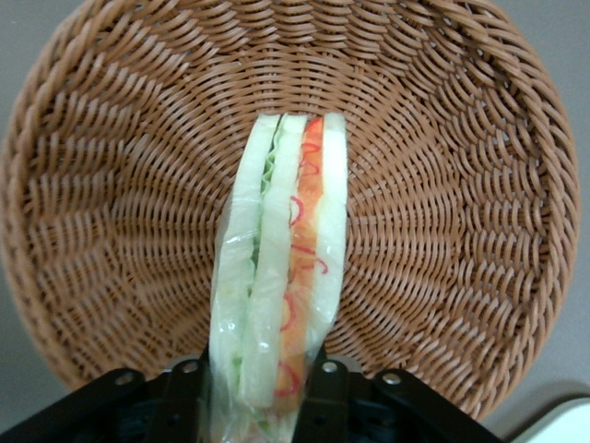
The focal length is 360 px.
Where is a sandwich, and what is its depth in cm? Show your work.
Position in the image: (281, 277)
Endpoints: (213, 274), (342, 281)
Size in the image = √((342 - 213)² + (281 - 274)²) = 129 px
Actual size ≈ 5.0 cm
Depth = focal length · actual size / size in the image = 360 · 5.0 / 129 = 14.0 cm
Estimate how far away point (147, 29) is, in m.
0.17
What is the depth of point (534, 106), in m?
0.17
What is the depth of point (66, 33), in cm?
16.1
